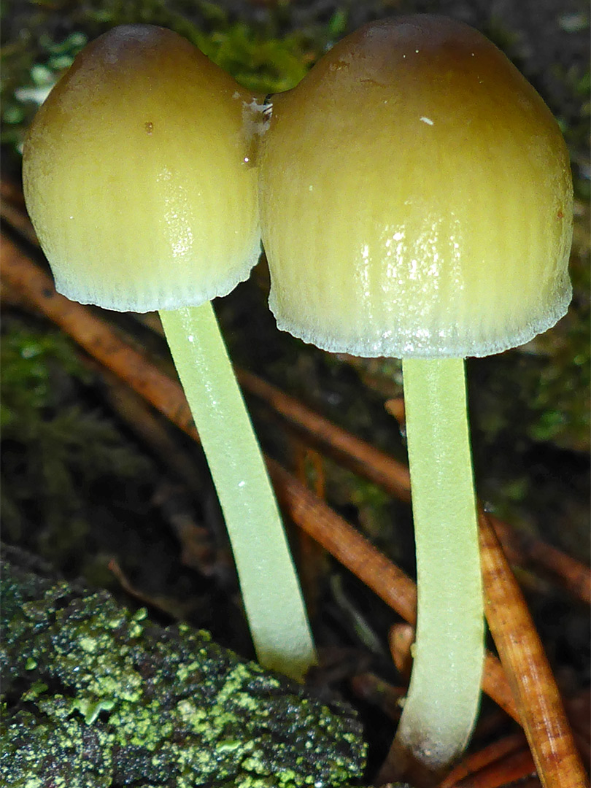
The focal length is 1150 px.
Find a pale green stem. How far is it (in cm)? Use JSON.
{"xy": [443, 567], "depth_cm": 4.5}
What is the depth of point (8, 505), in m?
0.056
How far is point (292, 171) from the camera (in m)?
0.039
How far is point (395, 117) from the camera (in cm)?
3.7
